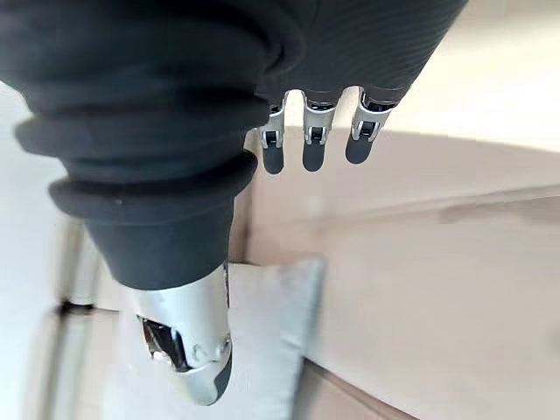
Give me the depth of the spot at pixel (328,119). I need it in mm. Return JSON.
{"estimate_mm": 157}
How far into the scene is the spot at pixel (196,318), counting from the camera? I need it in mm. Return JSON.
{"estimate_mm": 68}
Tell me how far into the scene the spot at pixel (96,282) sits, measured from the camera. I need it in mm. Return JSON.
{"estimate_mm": 663}
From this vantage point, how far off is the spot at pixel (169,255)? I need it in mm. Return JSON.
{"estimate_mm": 61}
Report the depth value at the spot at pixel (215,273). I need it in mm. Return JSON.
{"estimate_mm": 70}
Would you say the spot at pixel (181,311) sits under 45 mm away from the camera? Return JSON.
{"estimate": false}
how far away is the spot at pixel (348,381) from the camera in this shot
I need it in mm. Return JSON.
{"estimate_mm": 330}
